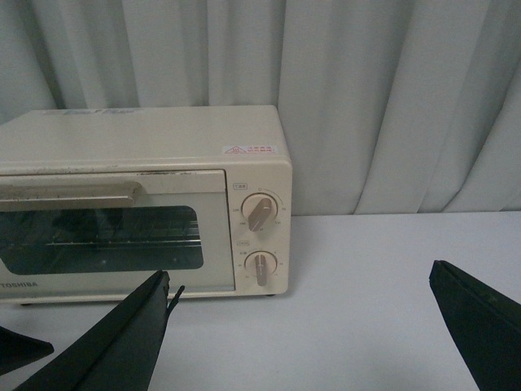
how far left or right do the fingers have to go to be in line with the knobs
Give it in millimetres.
9 millimetres left
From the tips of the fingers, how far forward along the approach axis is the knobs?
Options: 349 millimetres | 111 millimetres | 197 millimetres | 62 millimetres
197 millimetres
